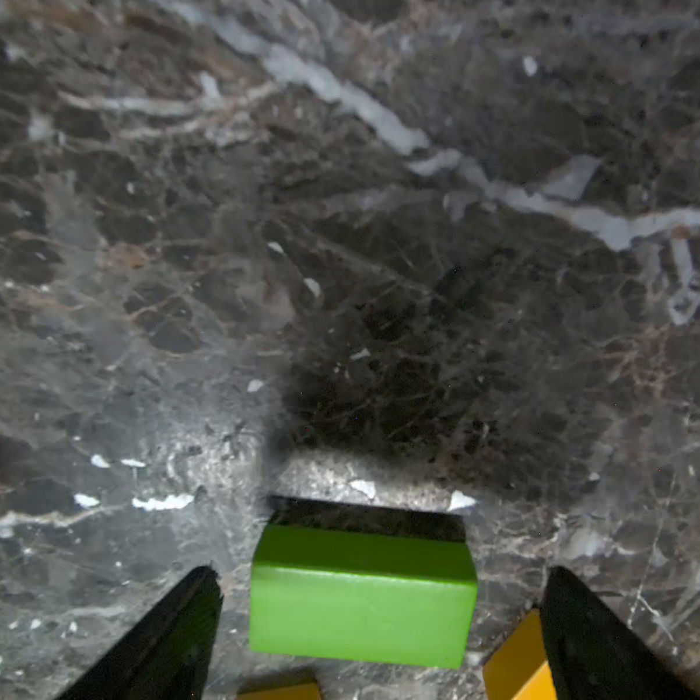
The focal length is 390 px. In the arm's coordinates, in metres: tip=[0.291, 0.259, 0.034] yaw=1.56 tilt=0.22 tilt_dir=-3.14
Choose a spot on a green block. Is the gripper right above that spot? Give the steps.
Green block: pixel (362, 597)
Spot straight below the gripper: (379, 535)
Gap right in the image ≈ -0.004 m
Gap up in the image ≈ -0.012 m
Image right, in the arm's axes = (cos(yaw), sin(yaw)) = (cos(1.56), sin(1.56)) = (0.011, 1.000)
Image up, in the arm's axes = (-sin(yaw), cos(yaw)) = (-1.000, 0.011)
Move = gap right × image right + gap up × image up = -0.004 × (0.011, 1.000) + (-0.012) × (-1.000, 0.011) = (0.012, -0.004) m
New position = tip + move = (0.291, 0.259) + (0.012, -0.004) = (0.303, 0.255) m
Length of the move = √(0.012² + (-0.004)²) = 0.013 m
Lined up (within 0.02 m)? 0.013 < 0.02, so yes
